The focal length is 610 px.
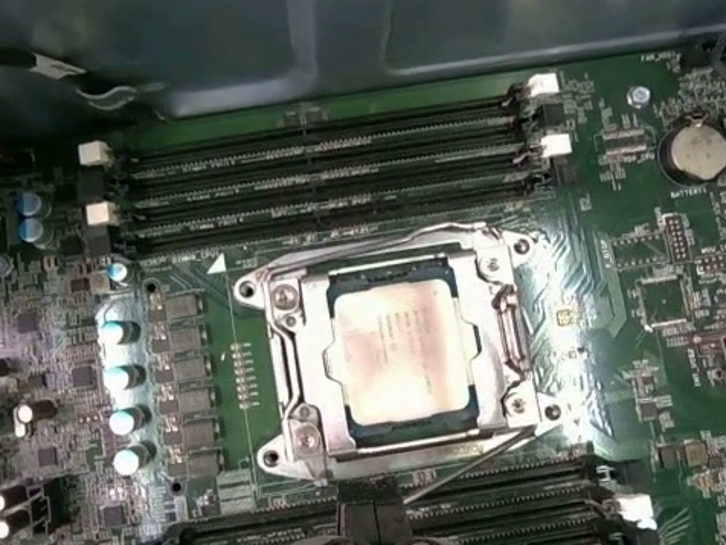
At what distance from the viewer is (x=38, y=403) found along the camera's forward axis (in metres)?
0.19

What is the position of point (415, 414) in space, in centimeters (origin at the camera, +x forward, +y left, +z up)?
(19.4, -1.7, -4.5)

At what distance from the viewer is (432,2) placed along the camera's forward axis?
0.549 feet

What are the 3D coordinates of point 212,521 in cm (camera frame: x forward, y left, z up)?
(19.2, 4.8, -8.0)

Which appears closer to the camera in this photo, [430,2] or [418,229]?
[430,2]

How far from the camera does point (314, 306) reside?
19.8cm

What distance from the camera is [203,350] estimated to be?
0.20 m

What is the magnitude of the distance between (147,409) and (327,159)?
103 mm

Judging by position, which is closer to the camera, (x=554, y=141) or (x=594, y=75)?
(x=554, y=141)

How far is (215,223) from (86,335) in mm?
57

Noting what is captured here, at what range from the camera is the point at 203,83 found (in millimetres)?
196

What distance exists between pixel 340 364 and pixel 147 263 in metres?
0.07

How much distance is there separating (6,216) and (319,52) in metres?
0.12

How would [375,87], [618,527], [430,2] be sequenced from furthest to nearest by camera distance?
1. [375,87]
2. [618,527]
3. [430,2]

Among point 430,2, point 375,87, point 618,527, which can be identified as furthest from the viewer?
point 375,87

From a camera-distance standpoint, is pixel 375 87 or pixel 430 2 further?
pixel 375 87

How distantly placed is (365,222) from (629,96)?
4.12 inches

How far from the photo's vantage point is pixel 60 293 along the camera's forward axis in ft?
0.65

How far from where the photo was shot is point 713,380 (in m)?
0.21

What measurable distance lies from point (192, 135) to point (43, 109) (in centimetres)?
4.7

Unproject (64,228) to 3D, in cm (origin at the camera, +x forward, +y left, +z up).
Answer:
(20.2, 10.2, 1.5)

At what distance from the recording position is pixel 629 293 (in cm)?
21.1

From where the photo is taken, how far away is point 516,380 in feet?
0.66
